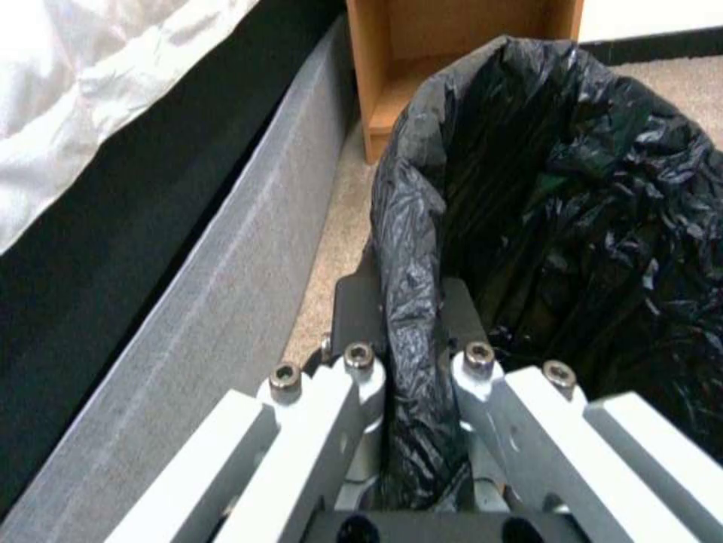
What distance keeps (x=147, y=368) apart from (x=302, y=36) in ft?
1.862

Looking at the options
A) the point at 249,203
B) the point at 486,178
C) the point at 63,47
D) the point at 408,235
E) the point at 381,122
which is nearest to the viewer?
the point at 408,235

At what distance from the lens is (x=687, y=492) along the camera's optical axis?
0.204 ft

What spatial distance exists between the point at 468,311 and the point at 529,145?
0.093 metres

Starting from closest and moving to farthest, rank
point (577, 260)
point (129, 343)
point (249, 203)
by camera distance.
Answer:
point (577, 260), point (129, 343), point (249, 203)

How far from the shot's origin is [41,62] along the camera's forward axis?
0.220 metres

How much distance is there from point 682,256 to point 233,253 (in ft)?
1.314

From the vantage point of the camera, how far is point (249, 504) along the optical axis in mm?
62

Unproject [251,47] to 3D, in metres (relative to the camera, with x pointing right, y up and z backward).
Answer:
(-0.159, 0.242, -0.537)

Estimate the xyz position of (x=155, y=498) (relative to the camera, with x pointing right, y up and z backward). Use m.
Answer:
(-0.037, -0.031, -0.065)

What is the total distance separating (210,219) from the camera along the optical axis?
463 millimetres

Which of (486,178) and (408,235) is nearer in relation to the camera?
(408,235)

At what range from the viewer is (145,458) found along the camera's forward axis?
0.328 meters

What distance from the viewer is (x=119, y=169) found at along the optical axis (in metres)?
0.329

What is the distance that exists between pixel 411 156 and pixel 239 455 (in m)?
0.088

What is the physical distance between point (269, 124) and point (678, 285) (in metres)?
0.547

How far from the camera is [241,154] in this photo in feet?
1.727

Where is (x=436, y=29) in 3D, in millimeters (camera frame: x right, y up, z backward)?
(197, 464, -951)

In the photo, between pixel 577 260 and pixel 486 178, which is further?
pixel 577 260

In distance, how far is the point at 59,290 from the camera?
0.937ft

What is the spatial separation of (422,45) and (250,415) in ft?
3.381

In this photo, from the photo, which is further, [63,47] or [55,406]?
[55,406]

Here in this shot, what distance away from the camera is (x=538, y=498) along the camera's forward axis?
0.075m
